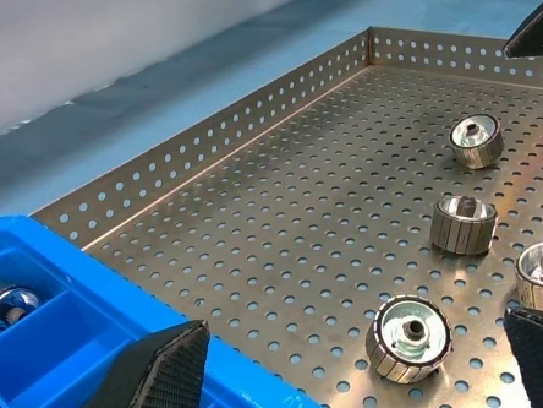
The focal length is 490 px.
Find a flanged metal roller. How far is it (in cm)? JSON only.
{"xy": [462, 218], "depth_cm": 28.5}
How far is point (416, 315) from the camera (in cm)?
24.3
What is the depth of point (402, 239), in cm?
32.3
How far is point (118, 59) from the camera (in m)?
0.652
